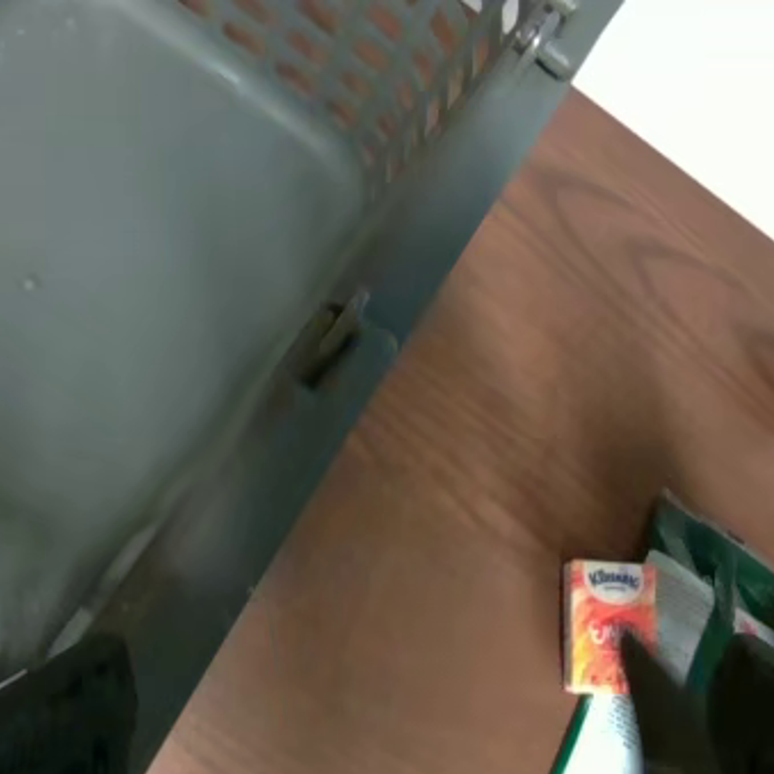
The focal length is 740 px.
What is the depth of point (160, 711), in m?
0.12
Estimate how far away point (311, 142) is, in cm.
44.5
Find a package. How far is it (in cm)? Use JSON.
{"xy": [606, 585], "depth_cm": 42.7}
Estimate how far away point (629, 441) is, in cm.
50.0
